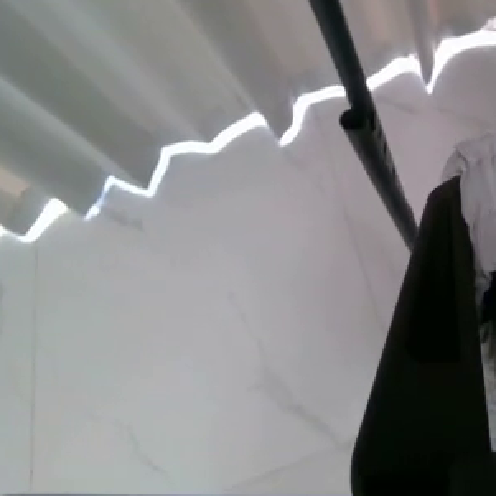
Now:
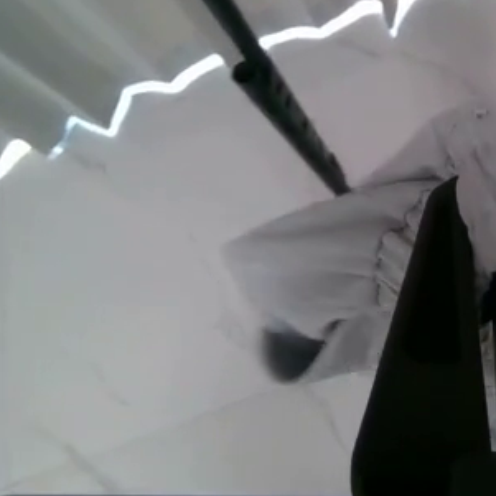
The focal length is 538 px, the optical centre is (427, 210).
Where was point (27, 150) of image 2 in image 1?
[62, 211]
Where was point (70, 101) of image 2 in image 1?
[111, 160]
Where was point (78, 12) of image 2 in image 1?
[128, 73]
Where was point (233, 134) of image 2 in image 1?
[272, 191]
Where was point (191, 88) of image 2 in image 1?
[230, 148]
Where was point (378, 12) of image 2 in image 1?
[414, 69]
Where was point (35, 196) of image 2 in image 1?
[70, 256]
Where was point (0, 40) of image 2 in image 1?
[53, 101]
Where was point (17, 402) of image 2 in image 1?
[44, 474]
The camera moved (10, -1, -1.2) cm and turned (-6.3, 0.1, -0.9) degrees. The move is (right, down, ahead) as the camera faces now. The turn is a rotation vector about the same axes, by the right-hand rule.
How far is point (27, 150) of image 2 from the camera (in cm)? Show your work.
In image 1: (62, 211)
Lens distortion: too large to triangulate
Depth ≈ 141.2 cm
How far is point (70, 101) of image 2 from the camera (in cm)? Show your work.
In image 1: (111, 160)
Lens distortion: too large to triangulate
Depth ≈ 129.0 cm
